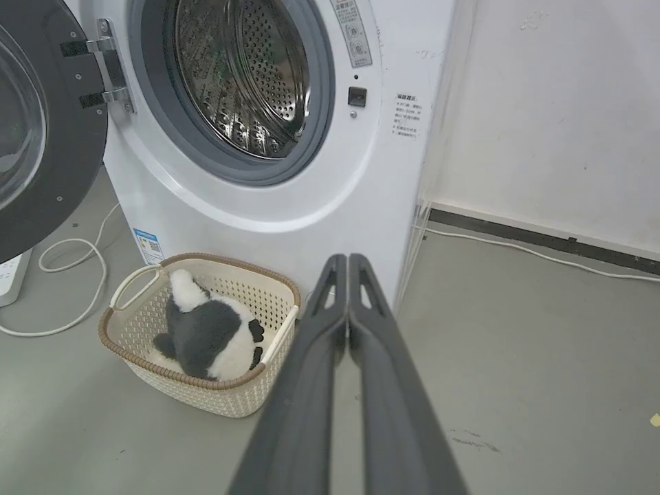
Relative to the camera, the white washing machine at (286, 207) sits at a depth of 22 in.
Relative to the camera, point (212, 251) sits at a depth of 27 in.
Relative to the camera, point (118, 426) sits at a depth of 22 in.
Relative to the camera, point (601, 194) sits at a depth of 32 in.
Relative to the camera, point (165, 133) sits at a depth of 23 in.
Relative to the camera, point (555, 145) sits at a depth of 31 in.
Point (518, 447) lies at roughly 21 in from the camera.
